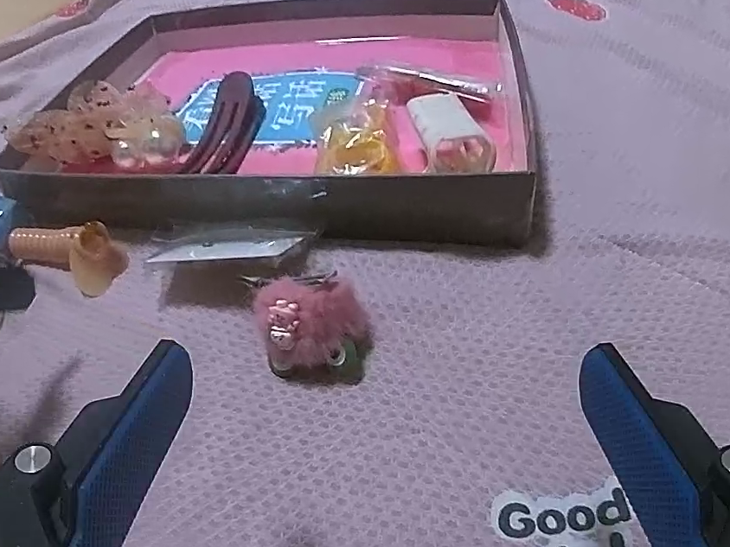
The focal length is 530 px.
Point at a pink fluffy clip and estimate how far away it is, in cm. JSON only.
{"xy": [315, 327], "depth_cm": 18.0}
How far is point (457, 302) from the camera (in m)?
0.21
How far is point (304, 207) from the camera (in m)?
0.23
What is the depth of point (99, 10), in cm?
54.1
